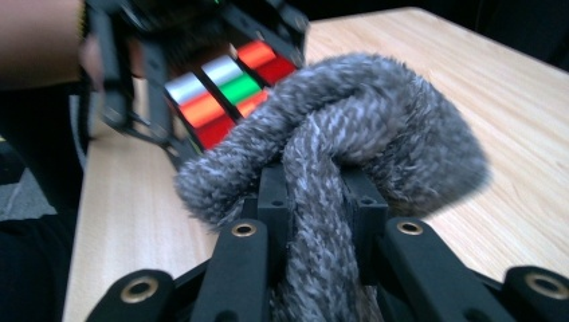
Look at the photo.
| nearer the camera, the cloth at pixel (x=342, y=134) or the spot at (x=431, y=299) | The spot at (x=431, y=299). |
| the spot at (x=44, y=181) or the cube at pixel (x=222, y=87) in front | The cube at pixel (x=222, y=87). |
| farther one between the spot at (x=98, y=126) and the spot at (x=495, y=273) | The spot at (x=98, y=126). |
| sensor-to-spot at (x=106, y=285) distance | 20 cm. |
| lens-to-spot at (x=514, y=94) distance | 36 cm. |
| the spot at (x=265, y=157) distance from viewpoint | 9 cm. |
